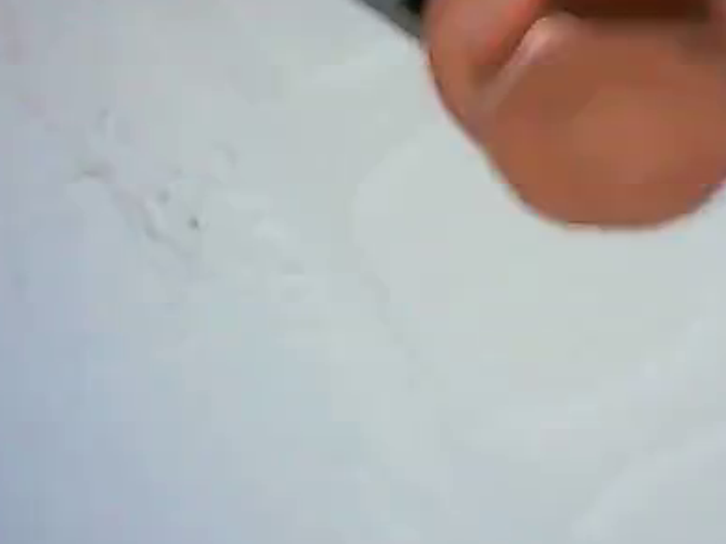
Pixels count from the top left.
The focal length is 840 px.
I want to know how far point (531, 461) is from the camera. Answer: 27.3 centimeters
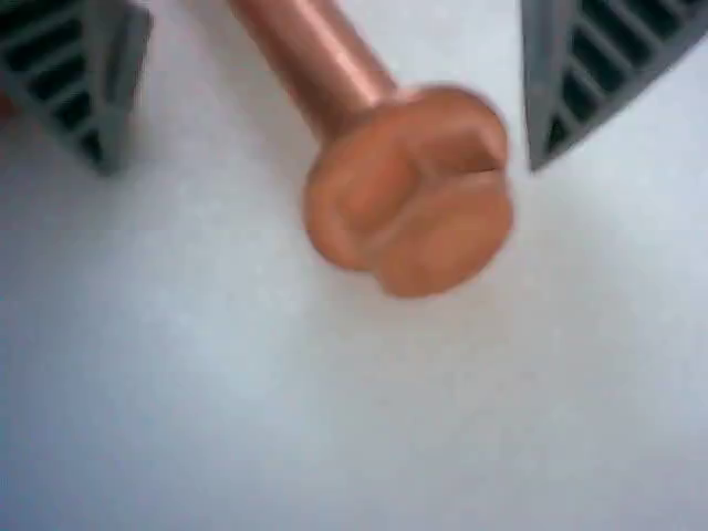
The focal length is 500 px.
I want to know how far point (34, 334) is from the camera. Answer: 16.2 centimeters
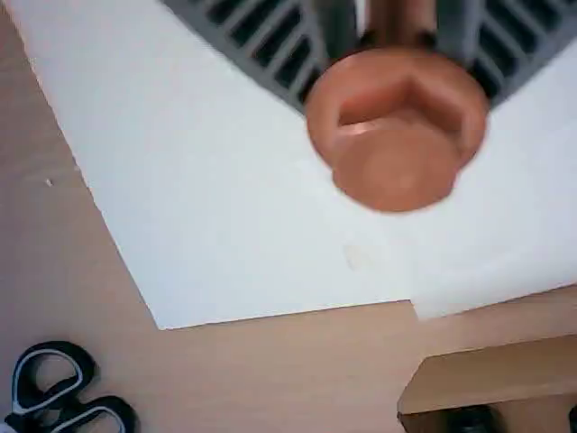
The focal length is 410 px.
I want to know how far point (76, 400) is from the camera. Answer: 26.1 centimeters
